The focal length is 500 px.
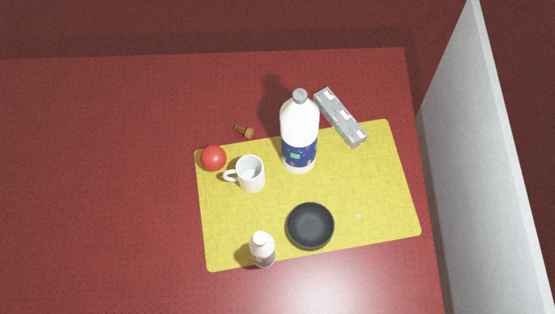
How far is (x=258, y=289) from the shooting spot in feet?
3.854

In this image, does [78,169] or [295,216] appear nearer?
[295,216]

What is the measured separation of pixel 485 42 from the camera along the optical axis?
4.013 feet

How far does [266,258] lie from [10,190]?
0.708 meters

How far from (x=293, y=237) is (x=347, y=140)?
0.296 m

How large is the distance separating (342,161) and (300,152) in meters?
0.173

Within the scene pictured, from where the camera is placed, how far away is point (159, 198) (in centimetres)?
128.0

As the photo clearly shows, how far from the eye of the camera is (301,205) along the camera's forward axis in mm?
1231

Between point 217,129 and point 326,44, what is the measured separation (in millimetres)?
1117

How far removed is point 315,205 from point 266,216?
0.126 metres

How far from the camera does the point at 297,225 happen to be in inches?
48.57

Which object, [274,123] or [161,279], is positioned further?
[274,123]

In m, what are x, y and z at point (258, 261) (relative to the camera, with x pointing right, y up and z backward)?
(-0.042, -0.237, -1.138)

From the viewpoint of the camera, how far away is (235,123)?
136.8 centimetres

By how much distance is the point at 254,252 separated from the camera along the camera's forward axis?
3.582ft

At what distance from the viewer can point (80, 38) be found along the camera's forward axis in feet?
7.763

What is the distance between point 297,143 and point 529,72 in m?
1.551

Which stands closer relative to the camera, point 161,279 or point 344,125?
point 161,279

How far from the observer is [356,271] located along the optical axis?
1186 millimetres

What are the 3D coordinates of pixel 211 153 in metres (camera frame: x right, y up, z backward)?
(-0.165, 0.009, -1.260)

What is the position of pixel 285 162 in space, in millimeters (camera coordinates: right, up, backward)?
(19, -14, -1276)
